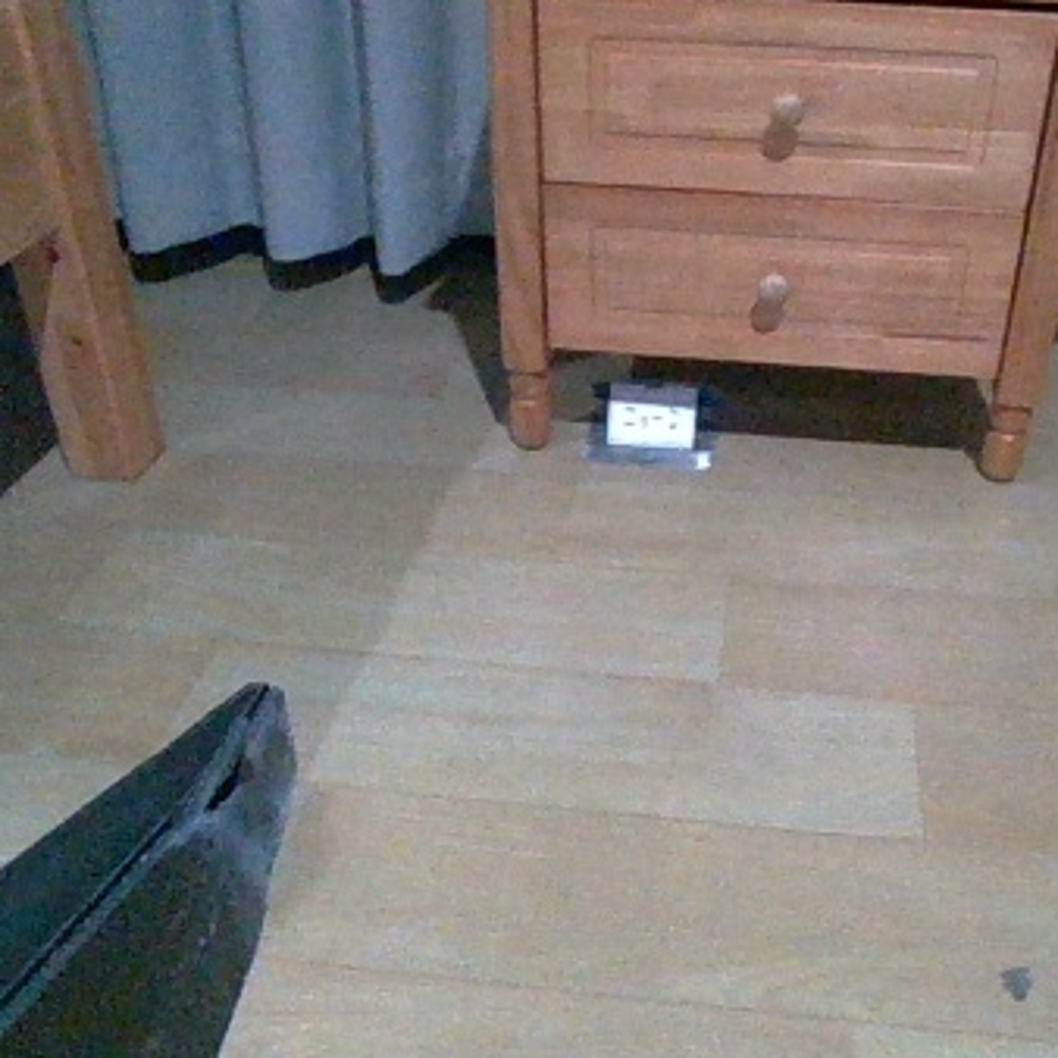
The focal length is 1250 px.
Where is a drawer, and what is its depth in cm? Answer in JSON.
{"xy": [668, 92], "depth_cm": 92.7}
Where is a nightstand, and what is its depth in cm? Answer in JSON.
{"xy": [802, 54], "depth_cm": 90.1}
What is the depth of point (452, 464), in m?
1.113
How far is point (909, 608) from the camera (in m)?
0.962
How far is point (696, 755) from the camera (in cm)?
82.2
